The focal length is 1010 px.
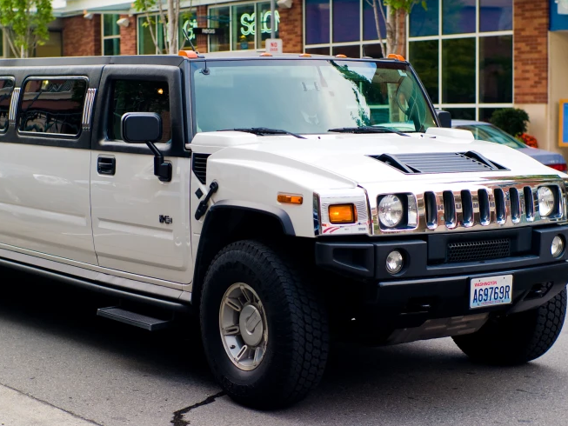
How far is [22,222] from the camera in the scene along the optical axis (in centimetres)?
720

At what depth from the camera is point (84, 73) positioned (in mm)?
6681

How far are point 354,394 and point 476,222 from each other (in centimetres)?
127

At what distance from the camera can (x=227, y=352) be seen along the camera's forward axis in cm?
552

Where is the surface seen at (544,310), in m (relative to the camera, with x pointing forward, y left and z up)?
(6.05, -1.55, -0.58)

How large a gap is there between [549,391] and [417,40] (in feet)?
63.8

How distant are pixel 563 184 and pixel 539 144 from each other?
53.9 feet

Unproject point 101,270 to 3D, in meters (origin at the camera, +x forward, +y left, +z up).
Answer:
(6.58, 1.19, -0.38)

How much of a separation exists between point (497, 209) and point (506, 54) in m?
17.7

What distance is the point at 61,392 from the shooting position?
5.72 metres

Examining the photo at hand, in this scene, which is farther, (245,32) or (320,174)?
(245,32)

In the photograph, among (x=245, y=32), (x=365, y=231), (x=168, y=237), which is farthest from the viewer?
(x=245, y=32)

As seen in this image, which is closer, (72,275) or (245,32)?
(72,275)

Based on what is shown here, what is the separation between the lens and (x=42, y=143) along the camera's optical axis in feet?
22.9

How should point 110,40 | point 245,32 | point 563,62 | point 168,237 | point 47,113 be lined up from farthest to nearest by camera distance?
point 110,40
point 245,32
point 563,62
point 47,113
point 168,237

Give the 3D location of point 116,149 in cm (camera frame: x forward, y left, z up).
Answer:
(629, 105, 39)

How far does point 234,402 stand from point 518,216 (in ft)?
5.99

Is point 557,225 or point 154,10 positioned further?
point 154,10

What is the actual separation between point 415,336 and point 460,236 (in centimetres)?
65

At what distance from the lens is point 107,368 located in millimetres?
6311

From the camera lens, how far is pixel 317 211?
491 centimetres

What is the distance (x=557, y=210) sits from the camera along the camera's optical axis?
5.57 metres

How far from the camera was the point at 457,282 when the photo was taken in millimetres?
5060
